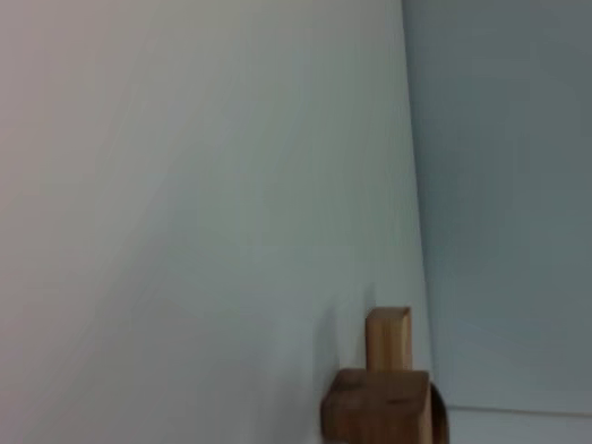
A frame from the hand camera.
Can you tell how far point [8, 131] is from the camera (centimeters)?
About 7.1 cm
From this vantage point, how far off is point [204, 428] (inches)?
About 4.6 in
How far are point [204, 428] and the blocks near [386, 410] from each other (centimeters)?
About 8.5 cm
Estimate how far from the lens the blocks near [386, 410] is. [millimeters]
About 189 mm
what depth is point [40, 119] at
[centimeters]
About 7.6 cm
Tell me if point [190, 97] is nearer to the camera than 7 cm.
No
